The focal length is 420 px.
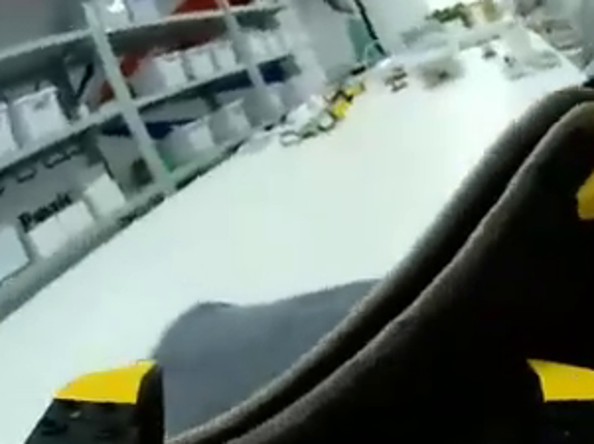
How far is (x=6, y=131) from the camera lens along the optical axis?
5.684ft

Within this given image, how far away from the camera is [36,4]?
8.084 feet

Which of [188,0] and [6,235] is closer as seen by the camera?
[6,235]

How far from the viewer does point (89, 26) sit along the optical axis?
2.211m

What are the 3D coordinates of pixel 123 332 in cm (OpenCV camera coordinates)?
(-20.1, 13.0, 44.6)

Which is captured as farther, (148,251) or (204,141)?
(204,141)

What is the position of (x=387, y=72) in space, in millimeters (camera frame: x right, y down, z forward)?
(348, -580, 1527)

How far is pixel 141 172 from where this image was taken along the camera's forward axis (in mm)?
3116

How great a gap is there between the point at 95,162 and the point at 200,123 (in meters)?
0.868

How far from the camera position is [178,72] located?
2900 mm

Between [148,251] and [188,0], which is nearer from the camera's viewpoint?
[148,251]

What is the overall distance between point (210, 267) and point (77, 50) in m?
2.618

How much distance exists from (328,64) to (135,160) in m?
3.486

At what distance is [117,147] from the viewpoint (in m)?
2.983

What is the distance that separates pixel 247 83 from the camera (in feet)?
13.921

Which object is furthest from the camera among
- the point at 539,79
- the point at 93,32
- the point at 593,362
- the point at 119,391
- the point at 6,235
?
the point at 93,32

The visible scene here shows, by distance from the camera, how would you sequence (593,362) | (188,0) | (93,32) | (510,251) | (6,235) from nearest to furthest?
(510,251) < (593,362) < (6,235) < (93,32) < (188,0)

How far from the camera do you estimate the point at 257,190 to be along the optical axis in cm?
82.0

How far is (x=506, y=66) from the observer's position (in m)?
0.754

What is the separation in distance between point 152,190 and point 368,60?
1.512m

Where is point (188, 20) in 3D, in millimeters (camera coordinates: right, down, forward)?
(-916, -1612, 3063)

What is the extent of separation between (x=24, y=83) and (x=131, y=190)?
1156mm

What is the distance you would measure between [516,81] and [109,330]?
31.81 inches
